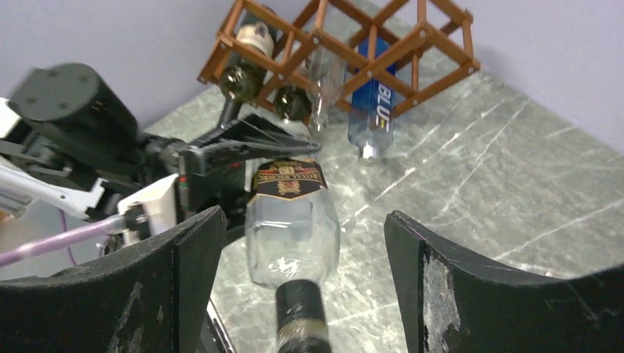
Prompt: Is the wine rack at pixel (425, 37) within a radius of 1000 mm around the gripper fingertips? Answer yes or no.
Response: Yes

